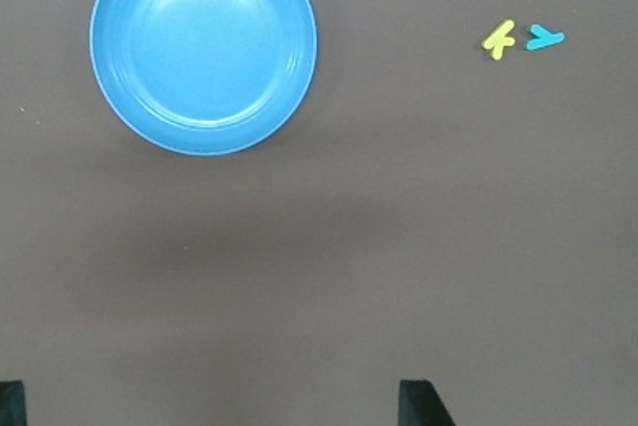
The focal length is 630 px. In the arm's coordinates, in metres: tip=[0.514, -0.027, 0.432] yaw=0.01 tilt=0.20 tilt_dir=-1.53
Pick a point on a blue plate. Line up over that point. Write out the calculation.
Blue plate: at (204, 18)
Going straight down, the gripper lands at: (239, 91)
Gap right in the picture ≈ -0.029 m
Gap up in the picture ≈ 0.065 m
Picture right, in the arm's axes = (cos(yaw), sin(yaw)) = (cos(0.01), sin(0.01)) = (1.000, 0.010)
Picture up, in the arm's axes = (-sin(yaw), cos(yaw)) = (-0.010, 1.000)
Move = gap right × picture right + gap up × picture up = -0.029 × (1.000, 0.010) + 0.065 × (-0.010, 1.000) = (-0.030, 0.065) m
New position = tip + move = (0.514, -0.027) + (-0.030, 0.065) = (0.484, 0.038) m
Length of the move = √((-0.030)² + 0.065²) = 0.072 m
Lined up already (within 0.02 m)? 0.072 ≥ 0.02, so no
